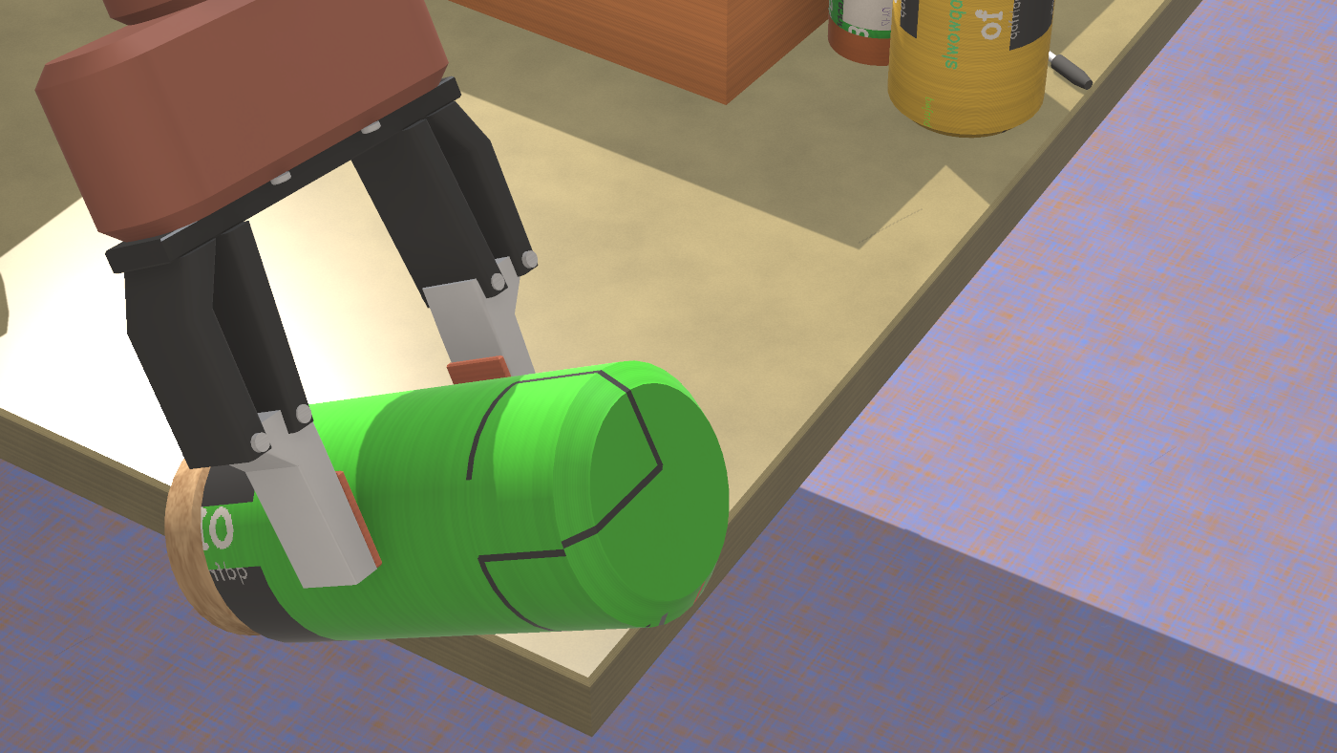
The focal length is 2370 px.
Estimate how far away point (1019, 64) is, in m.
1.039
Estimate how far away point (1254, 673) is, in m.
1.792
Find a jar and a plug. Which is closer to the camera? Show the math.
Jar: pixel (479, 513), depth ≈ 55.7 cm
Plug: pixel (1070, 71), depth ≈ 109.4 cm
Depths: 55.7 < 109.4
Closer to the camera: jar
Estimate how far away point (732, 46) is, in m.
1.070
